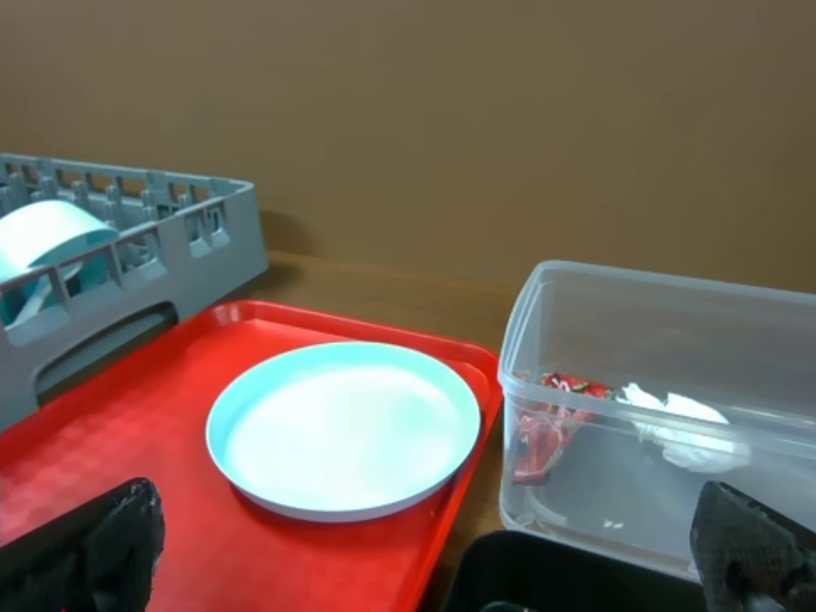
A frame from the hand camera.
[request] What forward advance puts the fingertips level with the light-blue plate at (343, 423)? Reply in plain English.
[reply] 25.4 centimetres forward.
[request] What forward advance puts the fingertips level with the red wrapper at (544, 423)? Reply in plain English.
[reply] 16.0 centimetres forward.
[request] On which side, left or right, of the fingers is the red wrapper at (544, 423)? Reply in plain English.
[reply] It's right for the red wrapper at (544, 423).
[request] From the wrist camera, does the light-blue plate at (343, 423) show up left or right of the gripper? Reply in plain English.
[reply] The answer is left.
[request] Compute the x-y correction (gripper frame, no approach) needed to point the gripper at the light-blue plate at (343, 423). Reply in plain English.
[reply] You'd move 6.2 centimetres left and 17.2 centimetres down.
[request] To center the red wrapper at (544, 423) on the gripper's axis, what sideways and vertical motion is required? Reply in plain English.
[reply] Move the gripper 5.8 centimetres right and 10.2 centimetres down.
